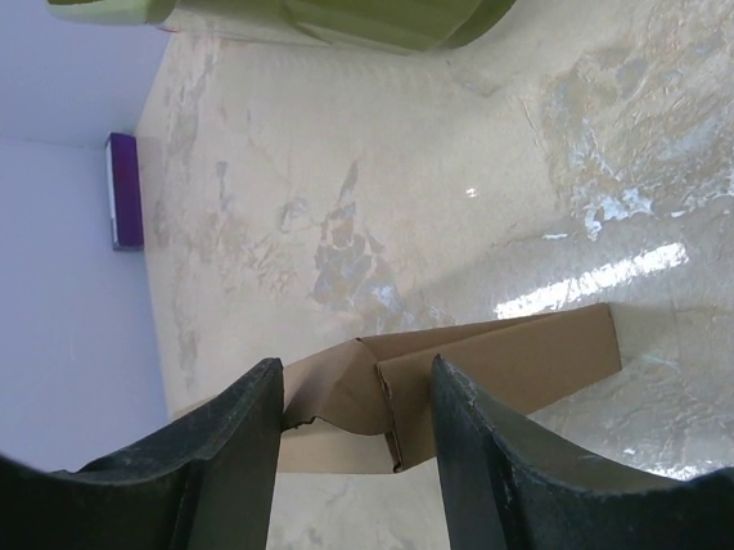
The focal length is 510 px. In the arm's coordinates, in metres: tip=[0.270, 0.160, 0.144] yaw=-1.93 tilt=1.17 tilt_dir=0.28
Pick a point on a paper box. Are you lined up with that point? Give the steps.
Paper box: at (359, 416)
Spot straight below the gripper: (357, 370)
Gap right in the image ≈ 0.007 m
Gap up in the image ≈ -0.011 m
Image right, in the arm's axes = (cos(yaw), sin(yaw)) = (cos(-1.93), sin(-1.93)) = (-0.352, -0.936)
Image up, in the arm's axes = (-sin(yaw), cos(yaw)) = (0.936, -0.352)
Move = gap right · image right + gap up · image up = 0.007 · (-0.352, -0.936) + (-0.011) · (0.936, -0.352) = (-0.013, -0.003) m
Goal = tip + move = (0.270, 0.160) + (-0.013, -0.003) = (0.257, 0.157) m
Distance to move = √((-0.013)² + (-0.003)²) = 0.013 m
Lined up (within 0.02 m)? 0.013 < 0.02, so yes
